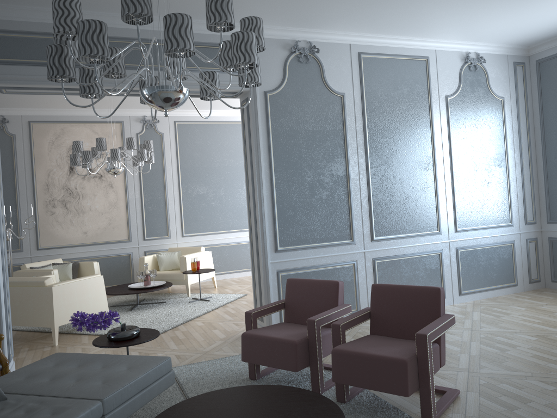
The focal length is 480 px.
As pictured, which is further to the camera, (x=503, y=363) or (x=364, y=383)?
(x=503, y=363)

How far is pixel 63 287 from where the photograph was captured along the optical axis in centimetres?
464

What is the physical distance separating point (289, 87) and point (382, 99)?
1.00 m

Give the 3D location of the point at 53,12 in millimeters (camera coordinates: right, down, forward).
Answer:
(-905, -755, 1935)

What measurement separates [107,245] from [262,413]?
5603 mm

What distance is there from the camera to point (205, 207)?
777 centimetres

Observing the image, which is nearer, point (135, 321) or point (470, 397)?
point (470, 397)

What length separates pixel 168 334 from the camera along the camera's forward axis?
4604 mm

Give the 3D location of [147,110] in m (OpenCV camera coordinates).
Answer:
(-2.01, -1.39, 7.40)

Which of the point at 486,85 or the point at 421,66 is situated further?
the point at 486,85

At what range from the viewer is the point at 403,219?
15.8ft

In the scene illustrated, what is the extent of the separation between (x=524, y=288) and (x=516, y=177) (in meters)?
1.24

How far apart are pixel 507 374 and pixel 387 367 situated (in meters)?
1.10

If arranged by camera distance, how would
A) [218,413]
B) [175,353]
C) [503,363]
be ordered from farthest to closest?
[175,353] > [503,363] > [218,413]

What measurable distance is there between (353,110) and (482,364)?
8.19 feet

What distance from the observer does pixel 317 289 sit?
3.34 meters

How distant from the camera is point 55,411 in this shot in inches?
80.4

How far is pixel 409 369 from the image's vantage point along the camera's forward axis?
7.87ft

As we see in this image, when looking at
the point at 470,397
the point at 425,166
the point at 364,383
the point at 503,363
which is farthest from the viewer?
the point at 425,166

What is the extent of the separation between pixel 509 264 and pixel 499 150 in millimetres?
1265

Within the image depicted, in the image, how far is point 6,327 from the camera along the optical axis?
3.56 metres

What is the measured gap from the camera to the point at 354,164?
15.2ft

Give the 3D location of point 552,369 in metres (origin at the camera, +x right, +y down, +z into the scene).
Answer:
(1.75, 1.08, 3.08)
